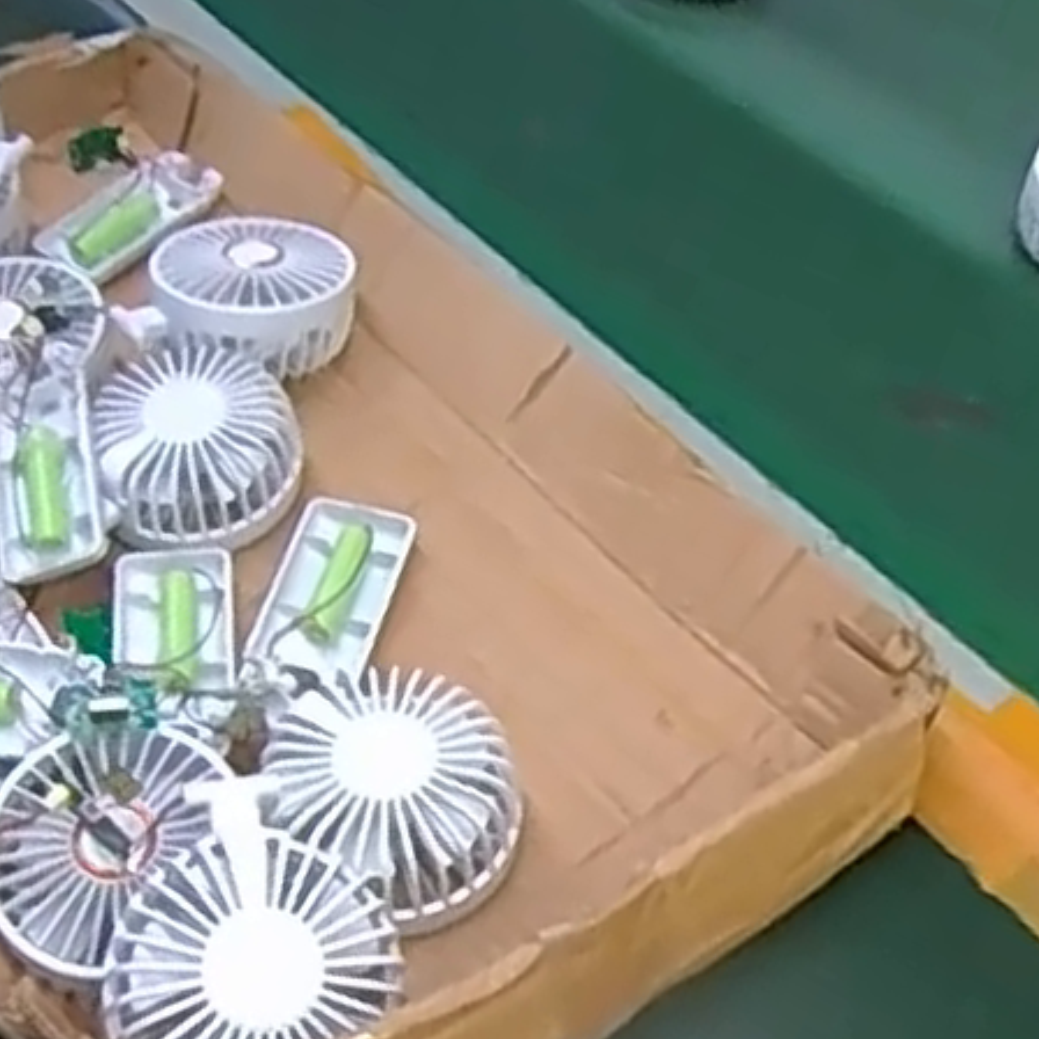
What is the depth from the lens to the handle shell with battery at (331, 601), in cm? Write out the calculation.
Edge pixels: (364, 504), (296, 680)
Real span across the line of sight ≈ 7.3 cm
Span in pixels = sqrt((364 - 296)^2 + (680 - 504)^2) = 189 px
Focal length ≈ 1530 px
Distance from the camera = focal length * real span / span in pixels = 1530 * 7.3 / 189 = 59.1 cm
